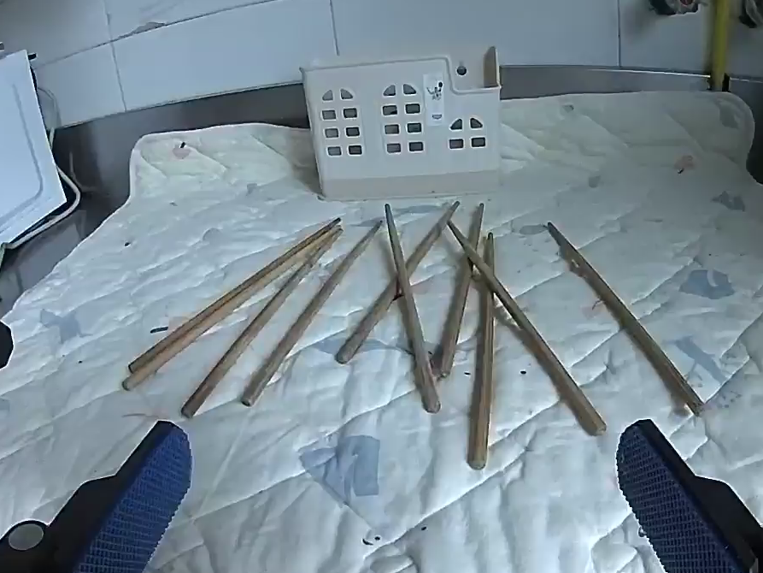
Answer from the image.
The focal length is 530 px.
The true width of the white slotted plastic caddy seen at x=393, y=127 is 18.8 centimeters.
